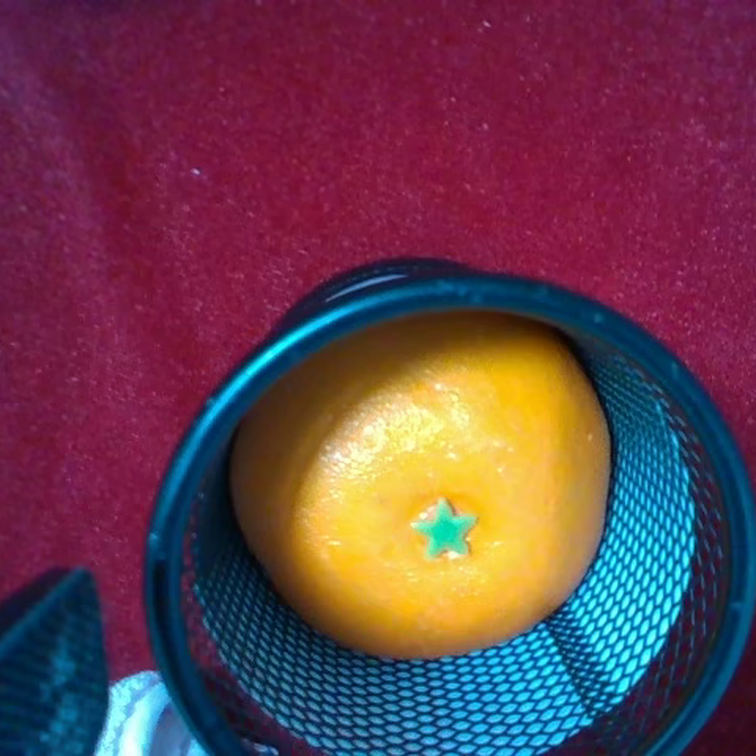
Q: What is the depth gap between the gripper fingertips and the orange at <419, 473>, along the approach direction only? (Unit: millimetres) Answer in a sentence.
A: Ignoring sideways offset, the orange at <419, 473> is ahead of the fingertips along the gripper's axis by 46 mm.
